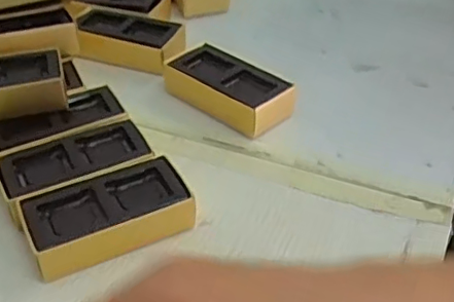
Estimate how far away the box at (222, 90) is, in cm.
55.1
